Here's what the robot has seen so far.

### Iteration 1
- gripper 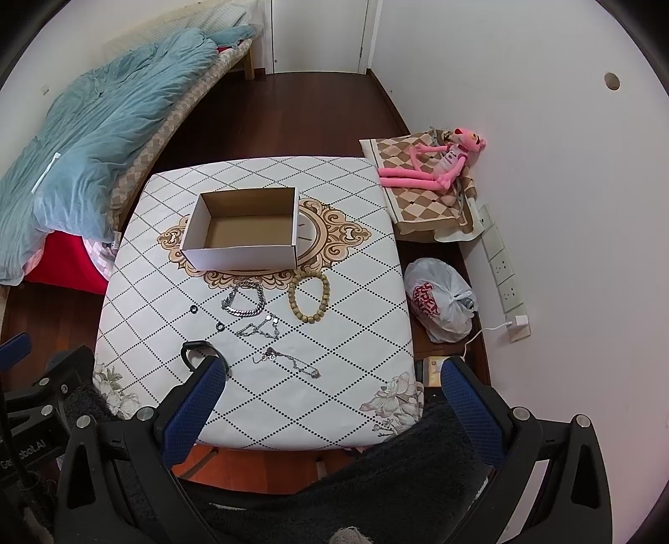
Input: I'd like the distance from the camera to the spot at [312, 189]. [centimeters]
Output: about 50 cm

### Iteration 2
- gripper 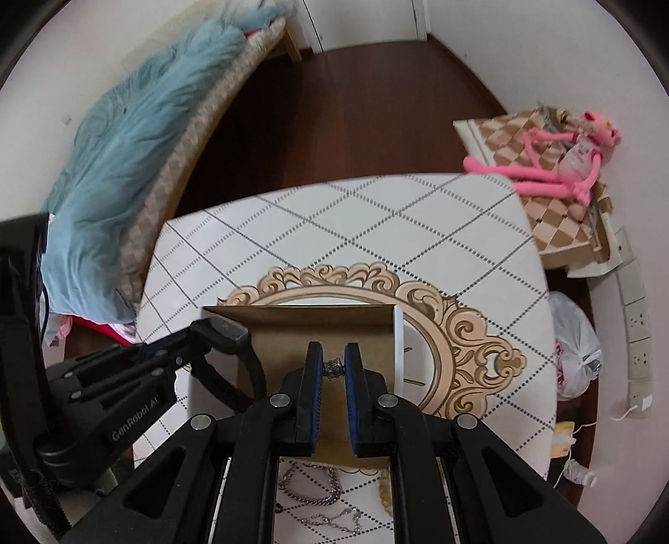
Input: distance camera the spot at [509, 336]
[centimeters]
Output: about 21 cm
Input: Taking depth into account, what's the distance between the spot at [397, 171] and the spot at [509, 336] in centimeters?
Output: about 80 cm
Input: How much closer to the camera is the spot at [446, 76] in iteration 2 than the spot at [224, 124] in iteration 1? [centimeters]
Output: 31 cm
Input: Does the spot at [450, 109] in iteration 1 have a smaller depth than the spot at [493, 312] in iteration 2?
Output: no
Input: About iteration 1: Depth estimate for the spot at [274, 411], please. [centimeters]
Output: about 33 cm
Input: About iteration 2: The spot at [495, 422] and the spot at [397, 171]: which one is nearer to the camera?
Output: the spot at [495, 422]
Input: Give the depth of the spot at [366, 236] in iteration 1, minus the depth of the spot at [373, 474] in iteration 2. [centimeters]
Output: 26 cm
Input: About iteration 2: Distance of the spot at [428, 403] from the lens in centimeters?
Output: about 21 cm
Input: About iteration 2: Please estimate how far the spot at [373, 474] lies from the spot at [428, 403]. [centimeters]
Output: about 9 cm
